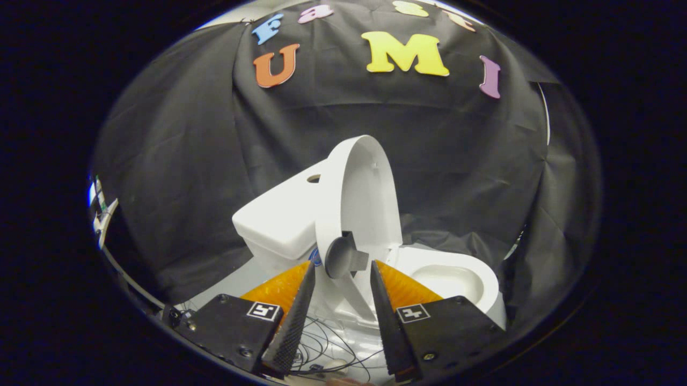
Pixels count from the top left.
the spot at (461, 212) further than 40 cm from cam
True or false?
true
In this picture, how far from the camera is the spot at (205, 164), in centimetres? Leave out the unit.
82.5
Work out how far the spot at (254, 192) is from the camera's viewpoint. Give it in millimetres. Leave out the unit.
1274
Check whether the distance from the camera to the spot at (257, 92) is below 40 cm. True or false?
false
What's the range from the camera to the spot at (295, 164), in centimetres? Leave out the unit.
98.8
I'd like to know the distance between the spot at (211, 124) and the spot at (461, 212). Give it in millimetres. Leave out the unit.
1588
